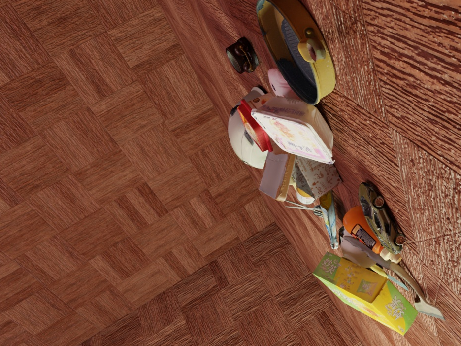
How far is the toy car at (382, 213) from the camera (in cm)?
89.1
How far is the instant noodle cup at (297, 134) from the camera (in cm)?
89.7
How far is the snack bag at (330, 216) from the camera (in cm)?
126.8
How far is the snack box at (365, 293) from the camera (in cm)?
107.0
